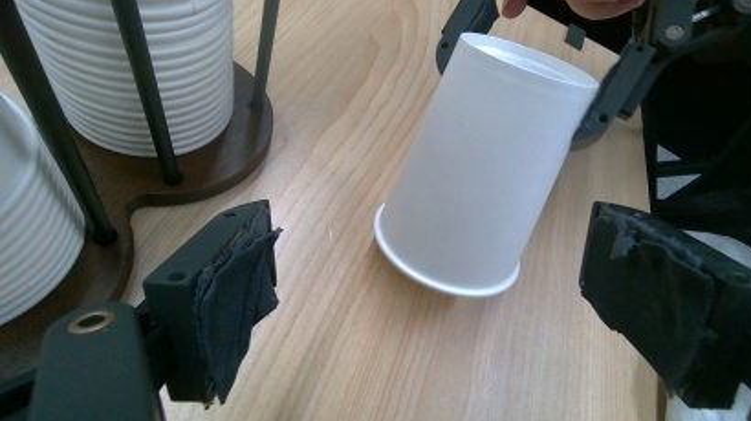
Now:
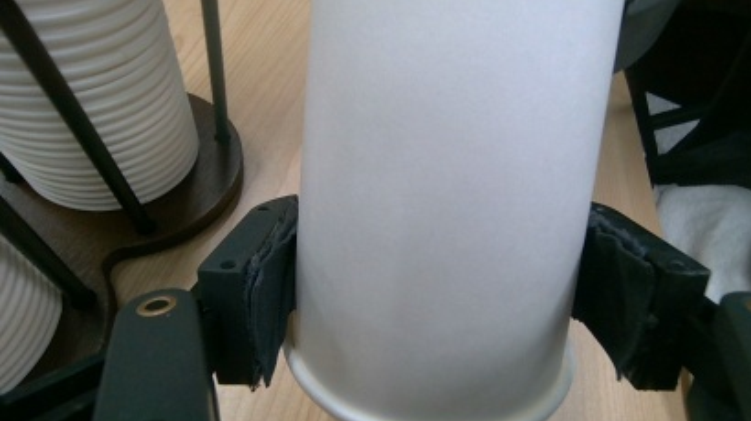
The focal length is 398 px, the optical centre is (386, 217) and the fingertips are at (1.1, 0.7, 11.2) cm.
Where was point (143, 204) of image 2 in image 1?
[176, 156]
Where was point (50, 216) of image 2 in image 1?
[82, 152]
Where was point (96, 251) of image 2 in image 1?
[122, 193]
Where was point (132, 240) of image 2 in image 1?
[158, 189]
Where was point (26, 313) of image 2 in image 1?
[54, 239]
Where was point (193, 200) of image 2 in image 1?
[220, 160]
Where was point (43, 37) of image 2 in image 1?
out of view
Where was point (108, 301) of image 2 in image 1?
[128, 242]
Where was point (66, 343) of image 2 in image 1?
[84, 274]
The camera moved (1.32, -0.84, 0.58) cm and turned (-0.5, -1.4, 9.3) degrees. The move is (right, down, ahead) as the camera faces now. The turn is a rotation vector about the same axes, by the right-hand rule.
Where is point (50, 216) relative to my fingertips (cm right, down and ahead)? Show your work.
Same point in image 1: (82, 152)
Lens distortion: small
Corrected for the turn = (82, 152) rotated by (0.5, 1.4, -9.3) degrees = (90, 198)
Parallax in x = 90 − 50 = 40 px
Pixels from centre = 90 − 386 = -296 px
Depth = (focal length × move right − pixels from centre × move ahead) ÷ parallax = (398 × 1.32 − (-296) × 0.58) ÷ 40 = (525.36 − (-171.68)) ÷ 40 = 697.04 ÷ 40 = 17.4 cm
Right of the camera ≈ -14.9 cm
Down from the camera ≈ 0.0 cm
From the fingertips = (right, down, depth) − fingertips = (-14.9, 0.0, 17.4) − (1.1, 0.7, 11.2) = (-16.0, -0.7, 6.2) cm
Would the fingertips close on that exact spot? no
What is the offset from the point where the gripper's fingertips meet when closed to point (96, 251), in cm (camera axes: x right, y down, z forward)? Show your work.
Same point in image 1: (122, 193)
Lens distortion: small
Corrected for the turn = (122, 193) rotated by (0.5, 1.4, -9.3) degrees = (135, 231)
Parallax in x = 135 − 96 = 39 px
Pixels from centre = 135 − 386 = -251 px
Depth = (focal length × move right − pixels from centre × move ahead) ÷ parallax = (398 × 1.32 − (-251) × 0.58) ÷ 39 = (525.36 − (-145.58)) ÷ 39 = 670.94 ÷ 39 = 17.2 cm
Right of the camera ≈ -12.7 cm
Down from the camera ≈ 1.5 cm
From the fingertips = (right, down, depth) − fingertips = (-12.7, 1.5, 17.2) − (1.1, 0.7, 11.2) = (-13.8, 0.8, 6.0) cm
Would the fingertips close on that exact spot? no
